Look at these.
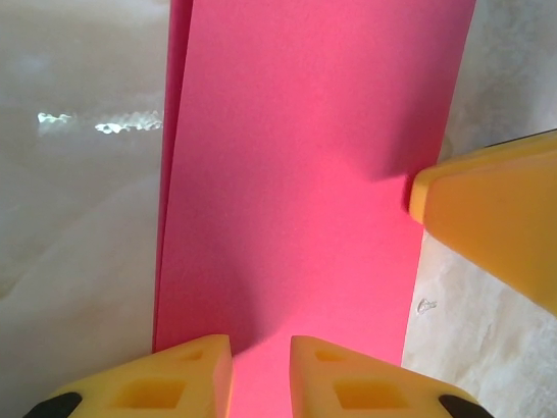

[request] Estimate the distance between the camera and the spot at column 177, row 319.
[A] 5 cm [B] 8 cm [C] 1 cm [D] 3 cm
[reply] B
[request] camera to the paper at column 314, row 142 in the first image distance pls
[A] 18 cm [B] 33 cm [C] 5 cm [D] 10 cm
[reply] D
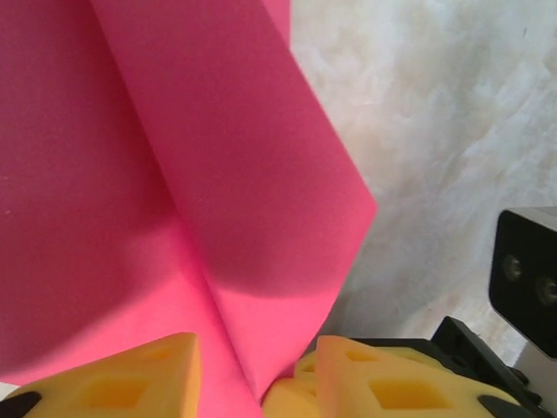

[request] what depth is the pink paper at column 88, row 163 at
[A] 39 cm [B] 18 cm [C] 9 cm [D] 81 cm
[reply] C
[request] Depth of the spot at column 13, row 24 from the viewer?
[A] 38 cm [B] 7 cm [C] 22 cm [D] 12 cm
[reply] B
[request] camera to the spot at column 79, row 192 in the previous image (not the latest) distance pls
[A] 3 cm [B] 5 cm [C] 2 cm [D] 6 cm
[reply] D
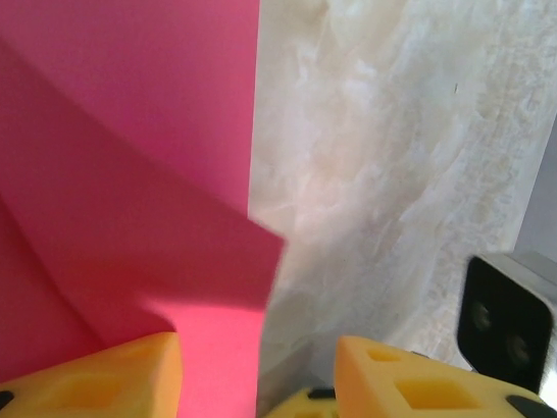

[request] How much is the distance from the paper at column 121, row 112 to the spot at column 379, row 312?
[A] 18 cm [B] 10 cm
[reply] A
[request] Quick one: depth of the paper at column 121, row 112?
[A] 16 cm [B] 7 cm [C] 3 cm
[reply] B
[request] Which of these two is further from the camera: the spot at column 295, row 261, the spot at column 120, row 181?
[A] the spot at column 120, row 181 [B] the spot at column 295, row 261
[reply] B
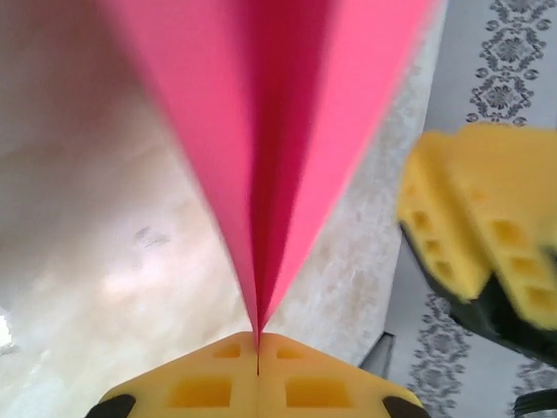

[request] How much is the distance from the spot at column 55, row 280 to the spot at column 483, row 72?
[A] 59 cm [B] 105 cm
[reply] A
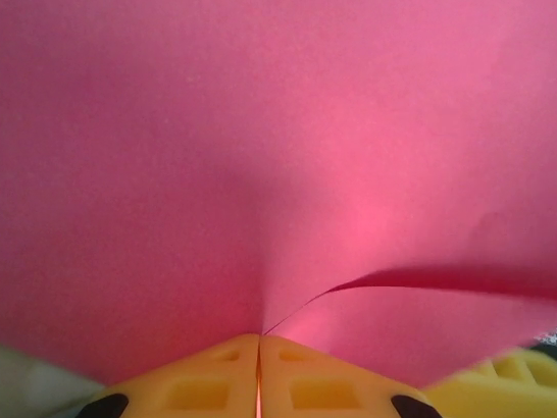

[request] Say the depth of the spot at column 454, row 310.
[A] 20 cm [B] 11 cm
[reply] B
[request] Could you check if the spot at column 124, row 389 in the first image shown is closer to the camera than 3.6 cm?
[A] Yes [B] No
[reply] B
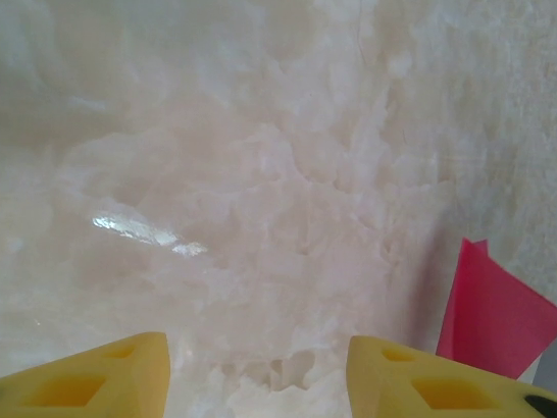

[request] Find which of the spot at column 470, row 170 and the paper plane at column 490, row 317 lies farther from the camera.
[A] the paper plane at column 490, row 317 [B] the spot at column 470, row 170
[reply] B
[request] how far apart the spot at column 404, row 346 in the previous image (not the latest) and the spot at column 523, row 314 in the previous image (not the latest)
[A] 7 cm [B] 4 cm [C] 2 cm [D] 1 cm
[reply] B
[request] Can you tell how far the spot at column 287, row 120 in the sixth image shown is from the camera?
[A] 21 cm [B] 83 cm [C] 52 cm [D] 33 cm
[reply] A
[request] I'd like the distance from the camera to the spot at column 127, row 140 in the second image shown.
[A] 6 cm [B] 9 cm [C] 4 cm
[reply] B
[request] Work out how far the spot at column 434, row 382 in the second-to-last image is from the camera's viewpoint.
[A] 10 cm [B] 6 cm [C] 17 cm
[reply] A
